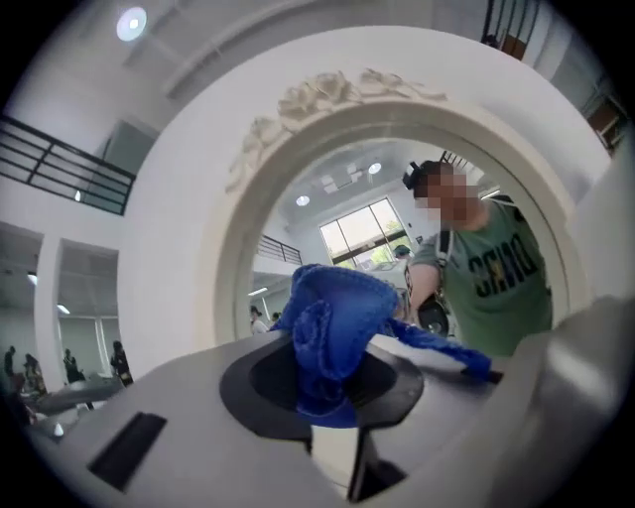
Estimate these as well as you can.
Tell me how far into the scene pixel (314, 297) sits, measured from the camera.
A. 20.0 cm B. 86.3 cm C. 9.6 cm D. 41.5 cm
C. 9.6 cm
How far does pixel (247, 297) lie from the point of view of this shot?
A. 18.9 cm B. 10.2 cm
A. 18.9 cm
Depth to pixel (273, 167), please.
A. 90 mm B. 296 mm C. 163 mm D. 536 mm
C. 163 mm
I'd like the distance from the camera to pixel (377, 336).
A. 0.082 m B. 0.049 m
A. 0.082 m
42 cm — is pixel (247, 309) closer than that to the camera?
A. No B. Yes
B. Yes
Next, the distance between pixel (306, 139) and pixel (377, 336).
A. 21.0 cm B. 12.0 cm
A. 21.0 cm
